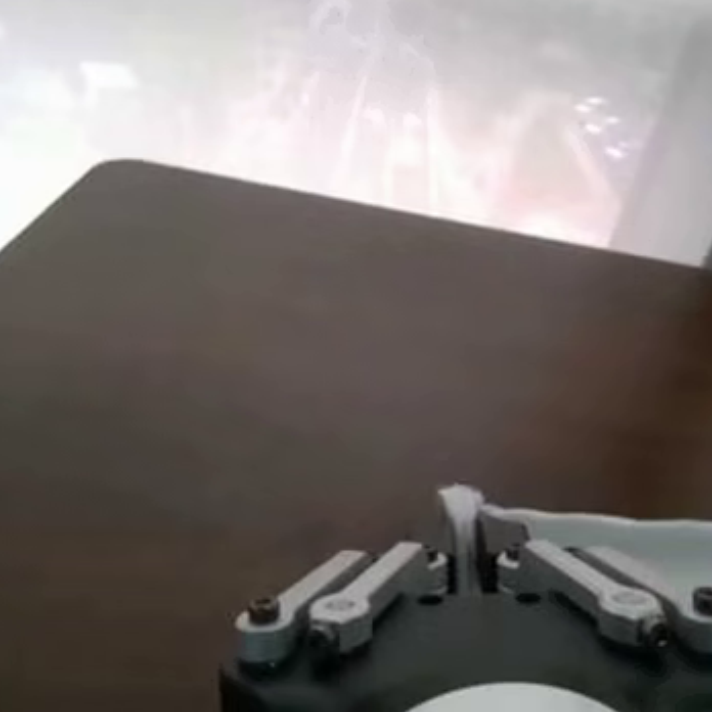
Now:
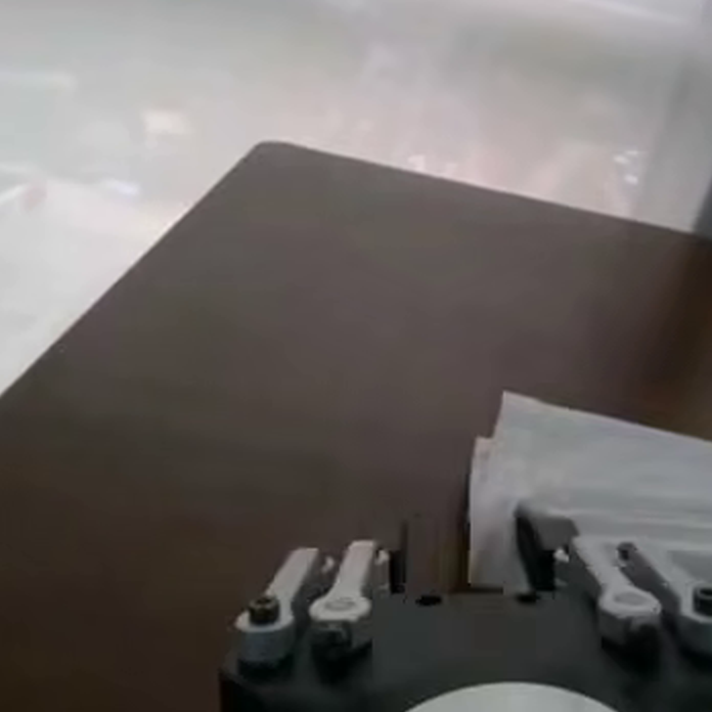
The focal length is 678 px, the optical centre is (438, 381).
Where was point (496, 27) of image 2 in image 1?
out of view
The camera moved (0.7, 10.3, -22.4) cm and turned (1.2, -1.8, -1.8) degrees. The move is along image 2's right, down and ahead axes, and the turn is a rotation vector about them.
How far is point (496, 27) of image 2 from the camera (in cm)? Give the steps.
In image 1: out of view, so can't triangulate
Estimated depth ~ 76.5 cm
